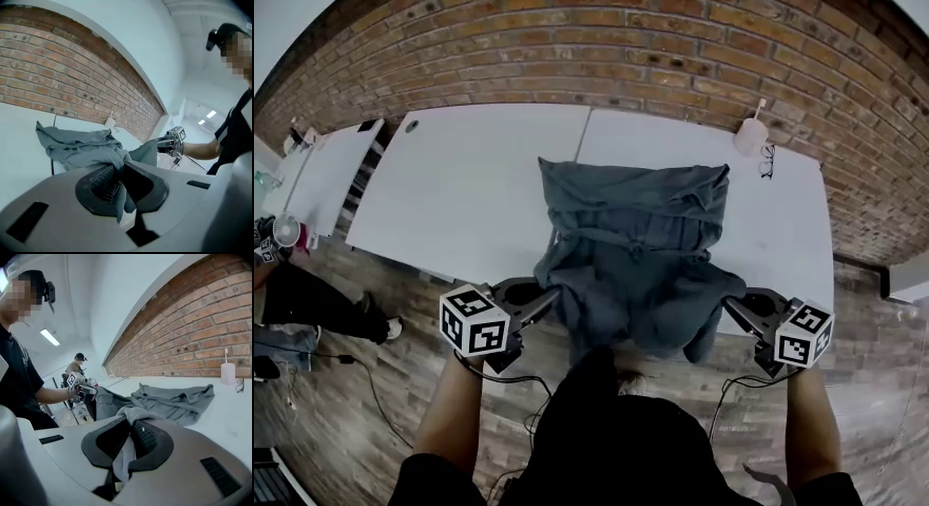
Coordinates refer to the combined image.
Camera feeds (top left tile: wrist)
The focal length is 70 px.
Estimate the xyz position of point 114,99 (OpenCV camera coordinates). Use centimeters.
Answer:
(-11.6, -27.2, 72.7)

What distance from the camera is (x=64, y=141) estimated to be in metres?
0.252

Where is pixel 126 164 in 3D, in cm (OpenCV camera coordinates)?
(0.2, 5.3, 9.5)

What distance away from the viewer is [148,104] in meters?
1.207

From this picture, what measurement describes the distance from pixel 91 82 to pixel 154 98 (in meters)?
1.090

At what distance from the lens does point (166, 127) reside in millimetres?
2053

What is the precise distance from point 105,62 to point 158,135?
1.954 m

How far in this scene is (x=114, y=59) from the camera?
0.511 meters

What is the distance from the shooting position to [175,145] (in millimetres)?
347

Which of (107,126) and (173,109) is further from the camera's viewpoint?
(173,109)

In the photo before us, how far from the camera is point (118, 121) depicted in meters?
0.918

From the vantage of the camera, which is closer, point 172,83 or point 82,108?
point 82,108

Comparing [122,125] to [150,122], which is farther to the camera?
[150,122]

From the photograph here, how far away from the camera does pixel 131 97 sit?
874 millimetres

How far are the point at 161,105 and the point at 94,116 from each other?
4.315 feet

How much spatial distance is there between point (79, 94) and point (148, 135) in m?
1.785

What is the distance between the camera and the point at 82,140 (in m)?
0.326

